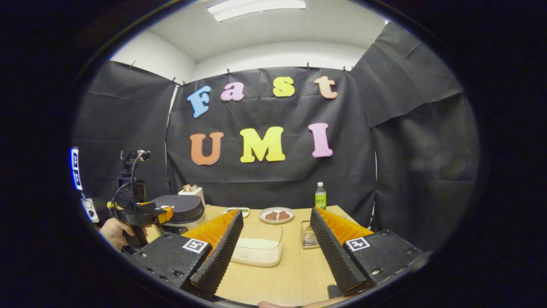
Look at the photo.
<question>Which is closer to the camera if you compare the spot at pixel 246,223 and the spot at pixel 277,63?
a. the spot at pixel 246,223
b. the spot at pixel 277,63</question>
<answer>a. the spot at pixel 246,223</answer>
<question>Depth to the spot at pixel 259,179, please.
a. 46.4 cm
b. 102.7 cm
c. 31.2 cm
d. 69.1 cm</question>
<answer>b. 102.7 cm</answer>
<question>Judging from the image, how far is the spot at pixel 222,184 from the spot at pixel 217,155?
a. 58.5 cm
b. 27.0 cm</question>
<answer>b. 27.0 cm</answer>
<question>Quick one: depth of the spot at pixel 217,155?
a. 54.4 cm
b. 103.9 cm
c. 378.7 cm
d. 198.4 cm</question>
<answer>b. 103.9 cm</answer>
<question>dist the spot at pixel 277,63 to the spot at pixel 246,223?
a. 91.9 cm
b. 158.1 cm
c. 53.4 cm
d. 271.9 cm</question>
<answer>b. 158.1 cm</answer>
